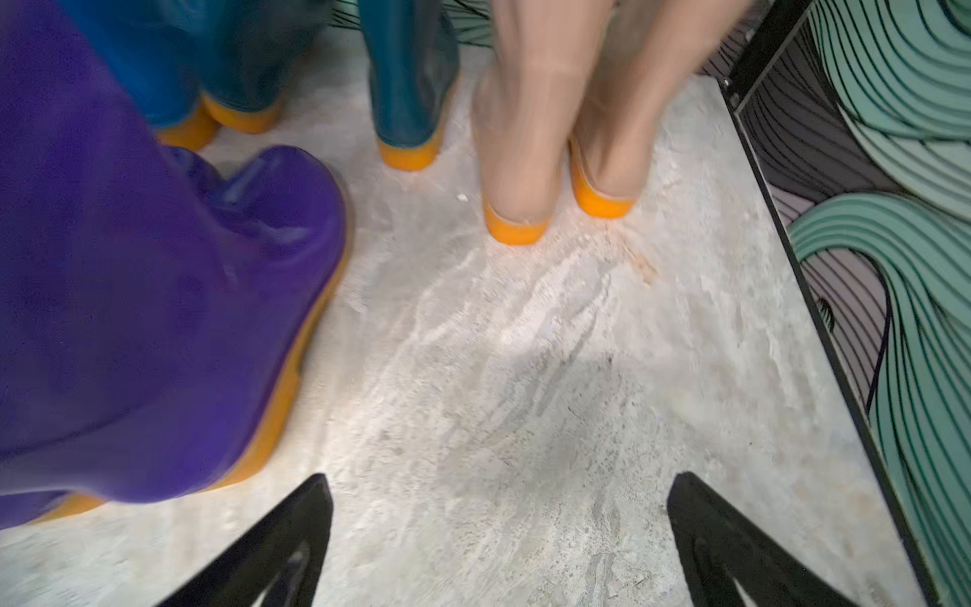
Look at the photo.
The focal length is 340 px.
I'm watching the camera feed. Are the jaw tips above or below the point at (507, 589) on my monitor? above
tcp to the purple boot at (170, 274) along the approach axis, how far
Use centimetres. ~6.4 centimetres
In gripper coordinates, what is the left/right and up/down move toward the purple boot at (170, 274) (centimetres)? 13.2 centimetres to the left; 3.5 centimetres up
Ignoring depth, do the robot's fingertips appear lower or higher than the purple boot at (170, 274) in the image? lower
